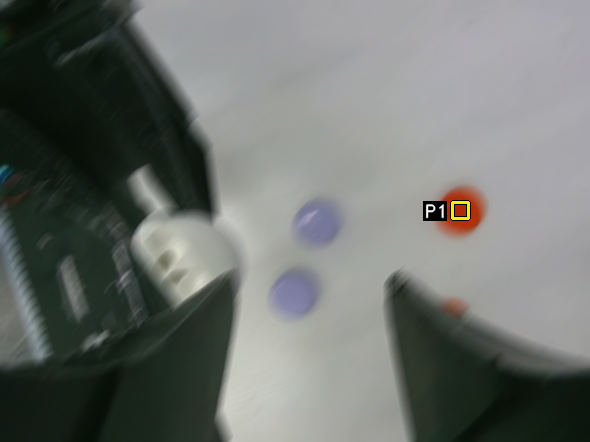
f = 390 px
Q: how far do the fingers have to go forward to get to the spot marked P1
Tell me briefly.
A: Still 0.209 m.
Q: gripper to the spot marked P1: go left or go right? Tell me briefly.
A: Right, judging by the image.
